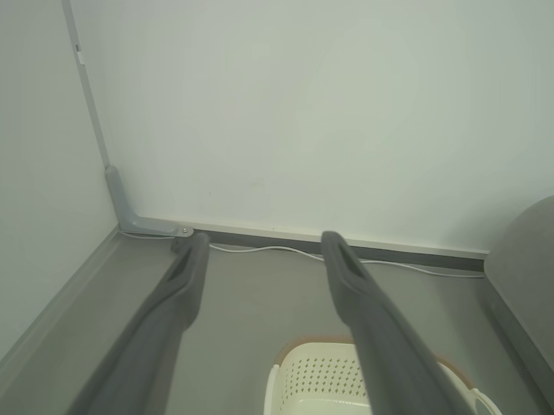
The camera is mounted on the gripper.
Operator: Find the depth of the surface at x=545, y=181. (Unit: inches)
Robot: 27
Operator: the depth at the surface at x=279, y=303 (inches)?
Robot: 27
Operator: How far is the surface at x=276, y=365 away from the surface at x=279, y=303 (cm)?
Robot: 30
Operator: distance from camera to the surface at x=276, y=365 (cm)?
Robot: 39
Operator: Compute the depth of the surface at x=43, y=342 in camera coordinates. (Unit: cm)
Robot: 55
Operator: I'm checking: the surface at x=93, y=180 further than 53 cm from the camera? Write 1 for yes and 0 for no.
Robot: 1
